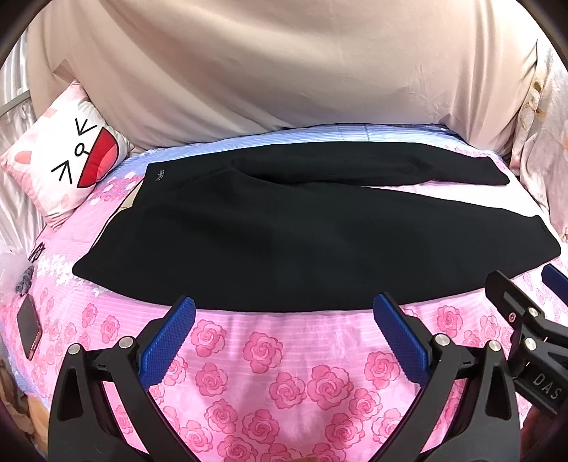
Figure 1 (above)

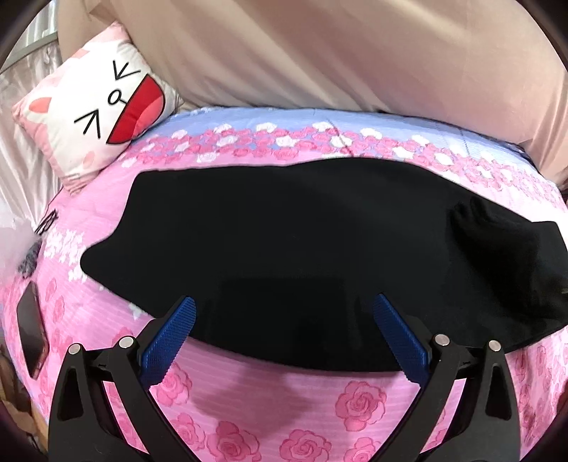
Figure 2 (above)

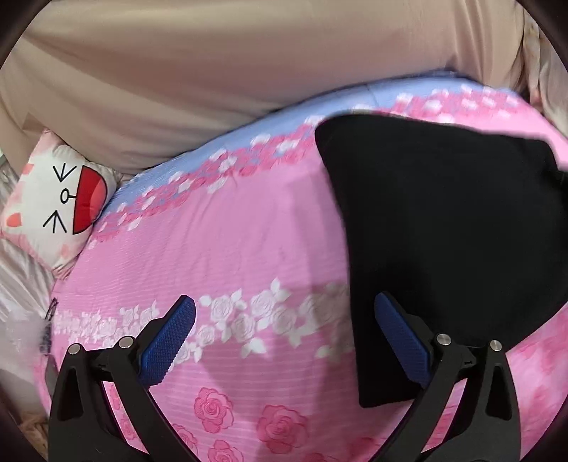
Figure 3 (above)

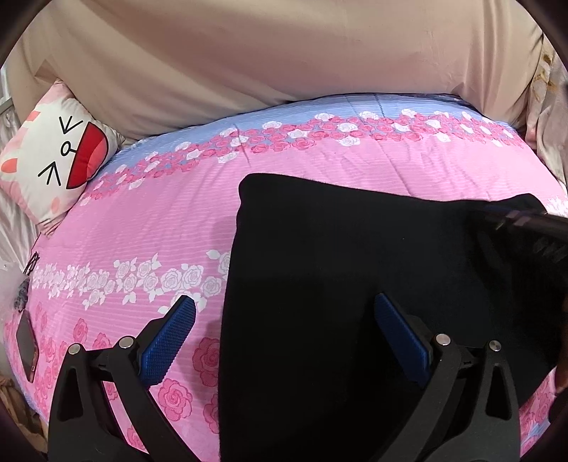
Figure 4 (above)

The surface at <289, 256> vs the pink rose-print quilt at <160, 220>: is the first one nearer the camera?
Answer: yep
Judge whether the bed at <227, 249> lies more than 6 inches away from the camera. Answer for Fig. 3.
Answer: yep
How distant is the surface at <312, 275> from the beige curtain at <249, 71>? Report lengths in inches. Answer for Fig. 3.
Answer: 13.8
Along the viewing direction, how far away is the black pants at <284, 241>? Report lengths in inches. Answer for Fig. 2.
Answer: 7.2
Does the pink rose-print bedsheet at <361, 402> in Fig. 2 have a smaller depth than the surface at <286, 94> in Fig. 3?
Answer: yep
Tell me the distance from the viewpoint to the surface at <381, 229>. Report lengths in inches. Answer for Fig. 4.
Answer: 5.4
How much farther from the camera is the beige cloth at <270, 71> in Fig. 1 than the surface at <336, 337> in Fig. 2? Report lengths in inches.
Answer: 8.3
